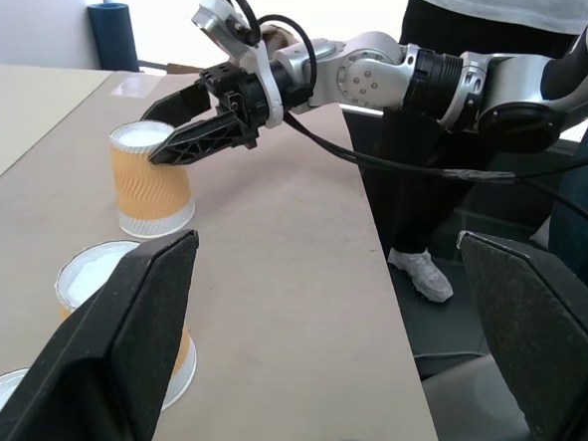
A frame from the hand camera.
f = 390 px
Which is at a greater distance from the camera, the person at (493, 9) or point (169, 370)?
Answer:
person at (493, 9)
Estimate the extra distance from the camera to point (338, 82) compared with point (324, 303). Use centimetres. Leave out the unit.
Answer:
5.4
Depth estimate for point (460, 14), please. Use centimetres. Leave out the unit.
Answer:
73.3
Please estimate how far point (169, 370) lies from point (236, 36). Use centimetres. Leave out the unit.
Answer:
28.0
